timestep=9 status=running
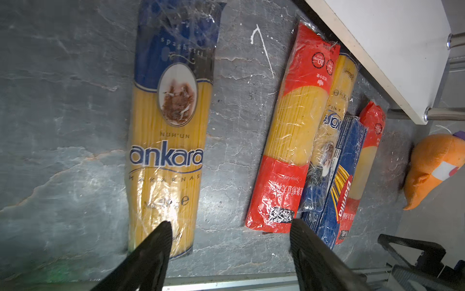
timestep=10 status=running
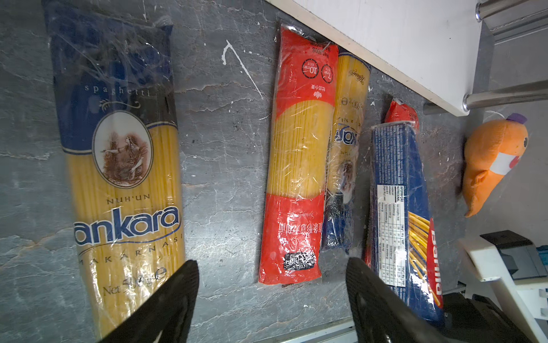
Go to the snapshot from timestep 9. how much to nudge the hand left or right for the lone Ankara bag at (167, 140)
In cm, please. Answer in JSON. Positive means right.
{"right_cm": -6.1}
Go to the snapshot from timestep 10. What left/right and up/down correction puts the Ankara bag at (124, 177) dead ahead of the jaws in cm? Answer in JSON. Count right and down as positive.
{"right_cm": -11.6, "down_cm": -1.0}
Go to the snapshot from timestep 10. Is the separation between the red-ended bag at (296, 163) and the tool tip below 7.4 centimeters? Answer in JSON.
{"result": false}
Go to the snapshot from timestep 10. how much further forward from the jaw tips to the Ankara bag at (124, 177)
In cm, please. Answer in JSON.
{"result_cm": 7.1}
